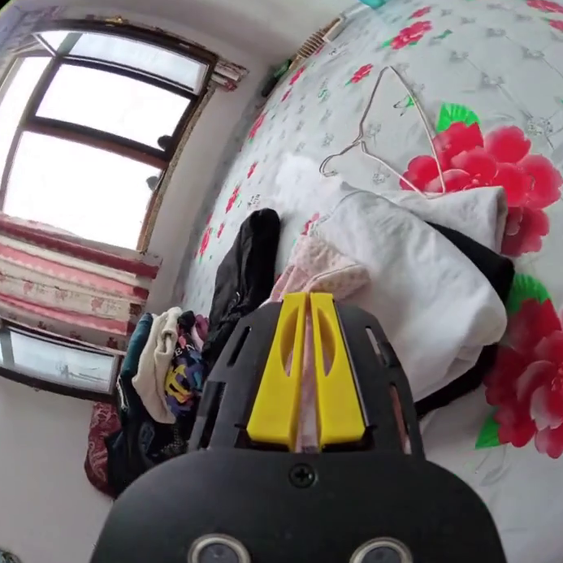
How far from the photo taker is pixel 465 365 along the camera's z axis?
12.9cm

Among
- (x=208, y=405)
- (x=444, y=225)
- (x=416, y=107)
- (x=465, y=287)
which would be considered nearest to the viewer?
(x=208, y=405)

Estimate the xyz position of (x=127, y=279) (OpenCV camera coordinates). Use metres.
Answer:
(-1.019, -0.026, 1.328)

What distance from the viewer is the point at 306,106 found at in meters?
0.674

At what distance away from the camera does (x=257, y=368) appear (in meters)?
0.077

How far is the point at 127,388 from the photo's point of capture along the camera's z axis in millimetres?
513

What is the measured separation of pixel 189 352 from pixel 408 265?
0.584 meters

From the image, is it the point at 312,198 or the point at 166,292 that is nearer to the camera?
the point at 312,198

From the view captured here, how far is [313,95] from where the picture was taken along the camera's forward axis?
0.656m

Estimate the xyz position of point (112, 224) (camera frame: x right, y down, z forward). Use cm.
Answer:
(-123.4, -43.1, 139.1)

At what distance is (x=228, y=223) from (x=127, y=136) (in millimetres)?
1206

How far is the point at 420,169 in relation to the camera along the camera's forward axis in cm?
25.0

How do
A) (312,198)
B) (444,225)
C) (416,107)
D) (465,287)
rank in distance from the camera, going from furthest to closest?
(312,198)
(416,107)
(444,225)
(465,287)

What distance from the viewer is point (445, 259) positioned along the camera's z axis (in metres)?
0.139

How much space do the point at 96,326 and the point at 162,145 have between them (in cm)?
133.7

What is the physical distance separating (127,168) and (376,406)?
191.1 cm

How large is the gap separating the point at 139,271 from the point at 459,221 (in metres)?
1.611

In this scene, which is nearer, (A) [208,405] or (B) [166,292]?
(A) [208,405]

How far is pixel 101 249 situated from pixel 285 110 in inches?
50.73

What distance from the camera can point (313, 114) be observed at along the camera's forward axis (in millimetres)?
609

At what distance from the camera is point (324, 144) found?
19.52 inches

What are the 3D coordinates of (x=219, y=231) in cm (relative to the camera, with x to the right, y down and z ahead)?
(-30.6, -25.0, 109.6)

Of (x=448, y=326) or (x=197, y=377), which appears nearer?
(x=448, y=326)
